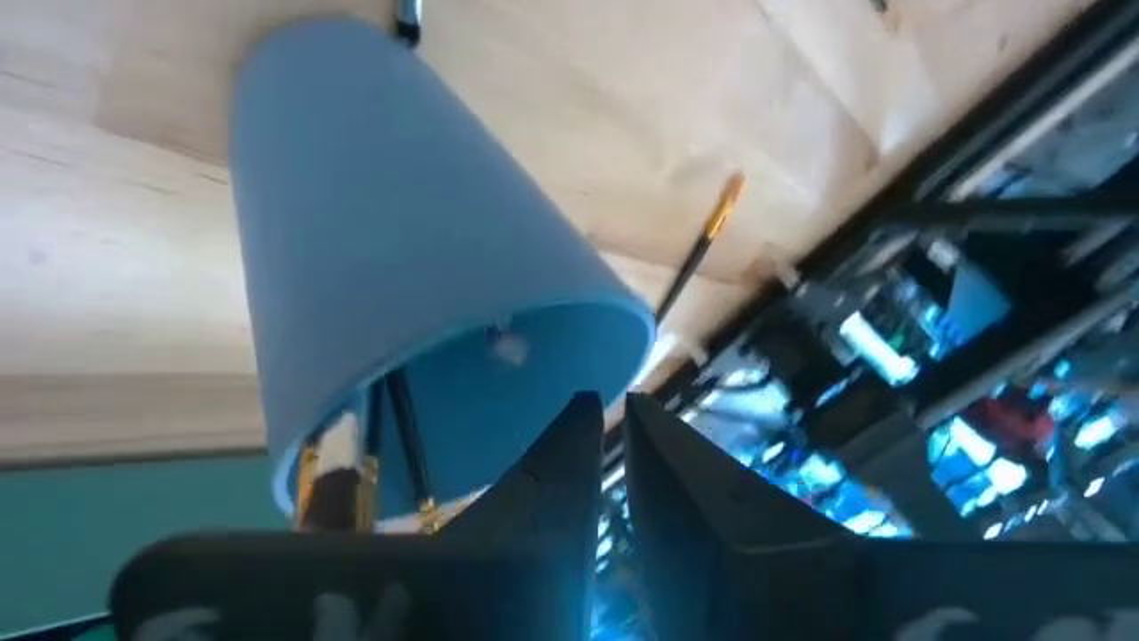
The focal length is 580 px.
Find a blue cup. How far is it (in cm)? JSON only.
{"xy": [410, 267], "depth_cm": 9.7}
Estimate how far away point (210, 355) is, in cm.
24.3
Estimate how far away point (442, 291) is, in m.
0.094
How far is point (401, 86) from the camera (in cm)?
13.9
